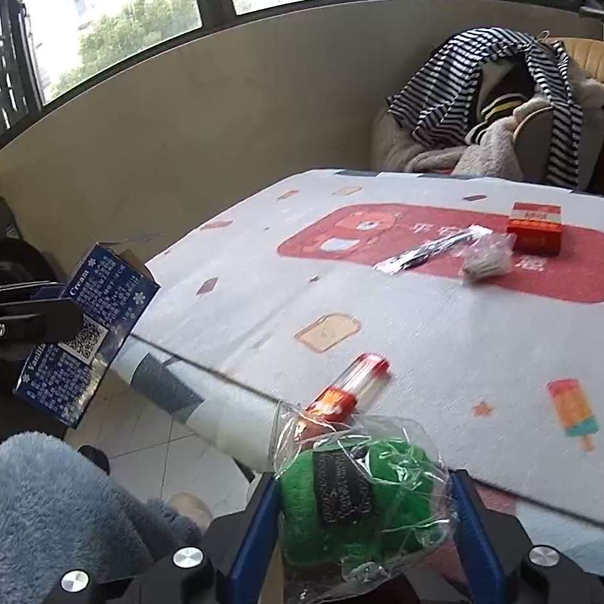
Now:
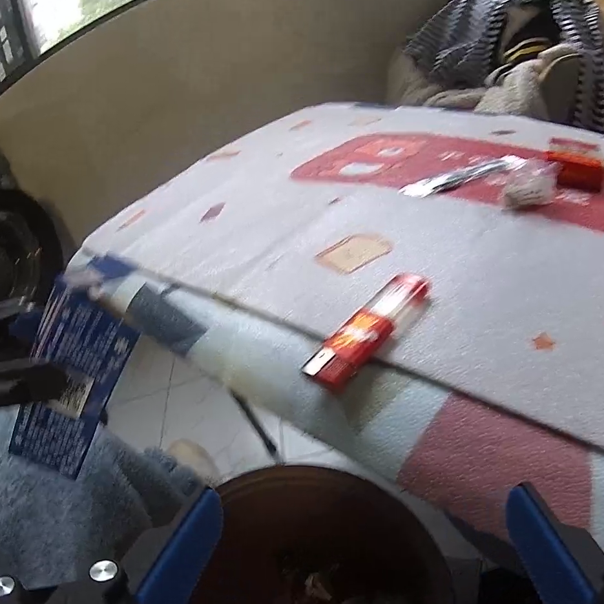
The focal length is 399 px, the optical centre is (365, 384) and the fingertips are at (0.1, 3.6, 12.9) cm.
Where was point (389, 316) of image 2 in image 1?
[352, 392]
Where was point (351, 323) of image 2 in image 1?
[321, 398]
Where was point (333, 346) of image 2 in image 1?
[306, 418]
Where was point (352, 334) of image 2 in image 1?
[321, 408]
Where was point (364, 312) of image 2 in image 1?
[332, 388]
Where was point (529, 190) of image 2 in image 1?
[486, 263]
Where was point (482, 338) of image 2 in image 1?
[430, 409]
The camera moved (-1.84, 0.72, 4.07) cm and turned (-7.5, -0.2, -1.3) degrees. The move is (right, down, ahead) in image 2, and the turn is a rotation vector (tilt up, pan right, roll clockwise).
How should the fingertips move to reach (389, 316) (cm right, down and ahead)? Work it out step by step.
In image 1: (352, 392)
Lens distortion: small
With the camera's turn undone = (352, 392) rotated by (7.5, 0.2, 1.3) degrees = (354, 339)
Shift in x = 354 - 389 = -35 px
Pixels from centre = 354 - 365 = -11 px
Depth = (focal length * move right - pixels from centre * move ahead) / shift = (399 * (-1.84) - (-11) * 4.07) / (-35) = (-734.16 - (-44.77)) / (-35) = -689.39 / (-35) = 19.7 cm
Right of the camera = (x - centre x) * depth / focal length = (389 - 365) * 19.7 / 399 = 1.2 cm
Down from the camera = (y - centre y) * depth / focal length = (316 - 384) * 19.7 / 399 = -3.4 cm
Offset = (right, down, depth) - fingertips = (1.2, -3.4, 19.7) - (0.1, 3.6, 12.9) = (1.1, -7.0, 6.8) cm
Between the fingers? no
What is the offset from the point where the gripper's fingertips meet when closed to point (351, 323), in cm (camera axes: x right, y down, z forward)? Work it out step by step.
In image 1: (321, 398)
Lens distortion: small
With the camera's turn undone = (321, 398) rotated by (7.5, 0.2, 1.3) degrees = (323, 345)
Shift in x = 323 - 351 = -28 px
Pixels from centre = 323 - 365 = -42 px
Depth = (focal length * move right - pixels from centre * move ahead) / shift = (399 * (-1.84) - (-42) * 4.07) / (-28) = (-734.16 - (-170.94)) / (-28) = -563.22 / (-28) = 20.1 cm
Right of the camera = (x - centre x) * depth / focal length = (351 - 365) * 20.1 / 399 = -0.7 cm
Down from the camera = (y - centre y) * depth / focal length = (323 - 384) * 20.1 / 399 = -3.1 cm
Offset = (right, down, depth) - fingertips = (-0.7, -3.1, 20.1) - (0.1, 3.6, 12.9) = (-0.8, -6.7, 7.2) cm
Between the fingers? no
